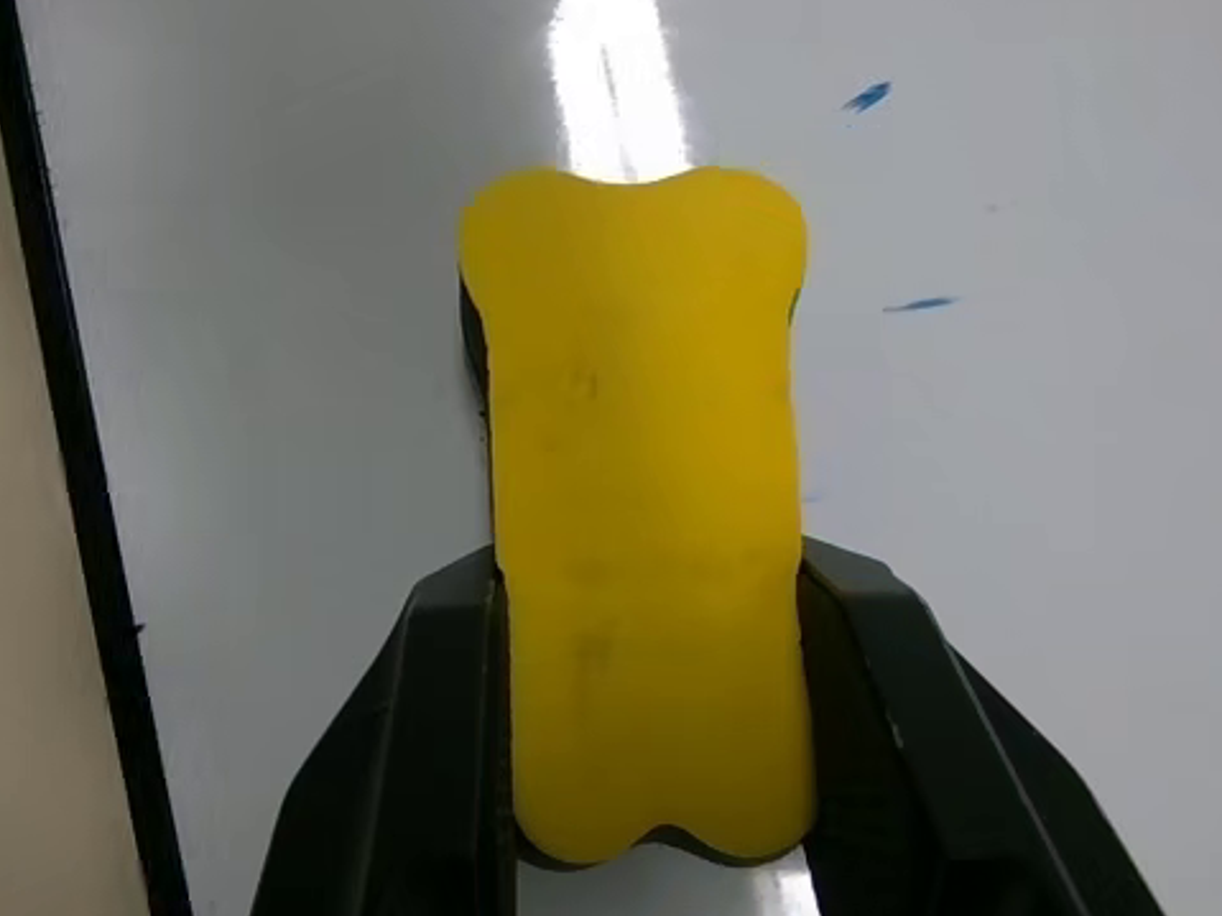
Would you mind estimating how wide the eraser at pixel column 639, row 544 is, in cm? 2.7 cm
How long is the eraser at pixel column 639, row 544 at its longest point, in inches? 2.4 in
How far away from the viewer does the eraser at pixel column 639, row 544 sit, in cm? 8.9 cm
